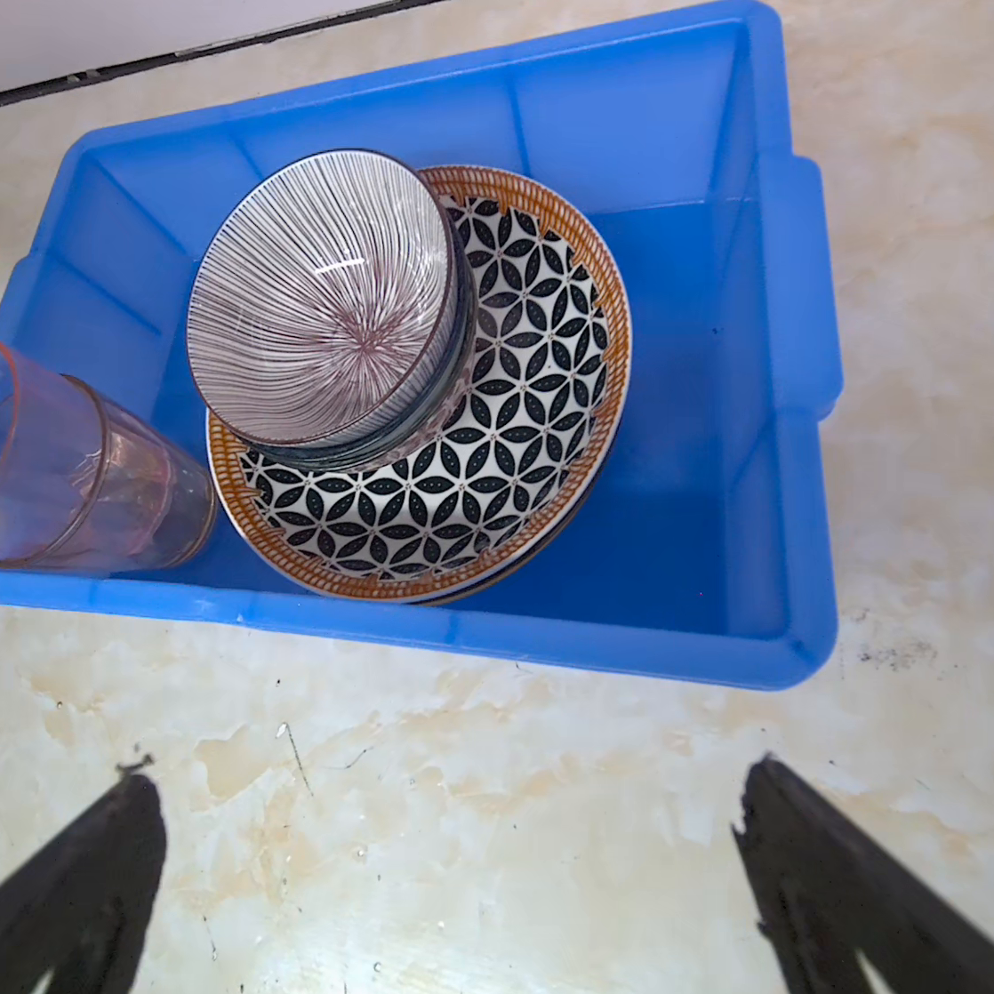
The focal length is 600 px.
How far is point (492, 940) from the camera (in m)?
0.243
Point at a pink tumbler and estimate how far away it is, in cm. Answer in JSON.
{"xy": [39, 458], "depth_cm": 23.1}
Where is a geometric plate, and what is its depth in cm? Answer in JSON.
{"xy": [510, 412], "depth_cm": 27.9}
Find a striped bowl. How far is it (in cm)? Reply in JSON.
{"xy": [324, 311], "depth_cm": 27.1}
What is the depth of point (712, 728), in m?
0.244
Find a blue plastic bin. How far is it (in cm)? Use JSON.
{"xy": [777, 366], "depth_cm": 18.7}
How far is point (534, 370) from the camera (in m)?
0.282
